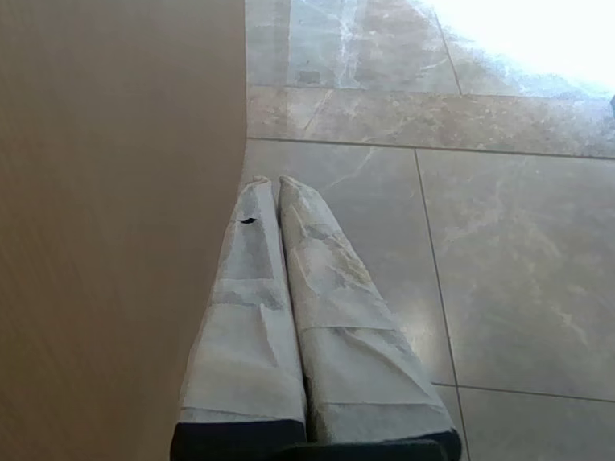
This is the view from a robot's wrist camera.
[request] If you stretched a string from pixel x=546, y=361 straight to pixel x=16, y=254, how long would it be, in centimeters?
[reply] around 90.1 centimeters
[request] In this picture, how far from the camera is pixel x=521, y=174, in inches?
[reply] around 49.8 inches
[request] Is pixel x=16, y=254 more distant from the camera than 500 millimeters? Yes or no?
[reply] no
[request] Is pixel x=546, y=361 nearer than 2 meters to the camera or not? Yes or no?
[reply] yes
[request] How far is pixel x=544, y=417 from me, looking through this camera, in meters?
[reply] around 0.860 meters
